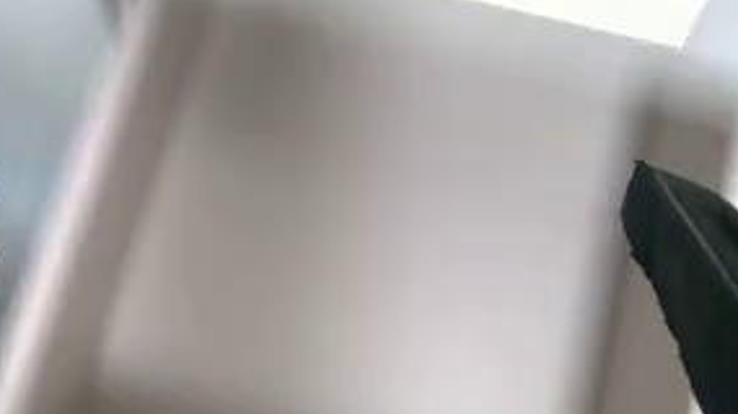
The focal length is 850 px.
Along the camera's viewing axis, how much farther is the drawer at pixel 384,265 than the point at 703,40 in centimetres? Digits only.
15.0
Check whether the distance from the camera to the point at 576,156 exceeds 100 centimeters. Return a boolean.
False
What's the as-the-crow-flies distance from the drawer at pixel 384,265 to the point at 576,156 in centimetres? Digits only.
13.6
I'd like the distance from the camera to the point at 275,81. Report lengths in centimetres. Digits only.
54.2
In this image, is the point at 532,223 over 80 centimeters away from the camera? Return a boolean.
False
